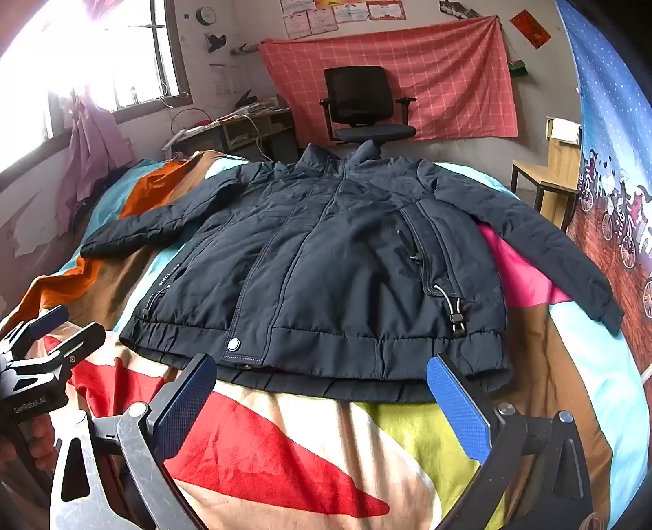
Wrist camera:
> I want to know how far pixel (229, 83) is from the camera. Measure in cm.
around 131.8 centimetres
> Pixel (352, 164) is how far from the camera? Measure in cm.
around 62.5 centimetres
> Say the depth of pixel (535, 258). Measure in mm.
around 248 millimetres
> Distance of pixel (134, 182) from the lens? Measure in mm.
around 646 millimetres
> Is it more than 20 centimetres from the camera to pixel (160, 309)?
yes
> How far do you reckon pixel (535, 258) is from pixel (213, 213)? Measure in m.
around 0.614 metres
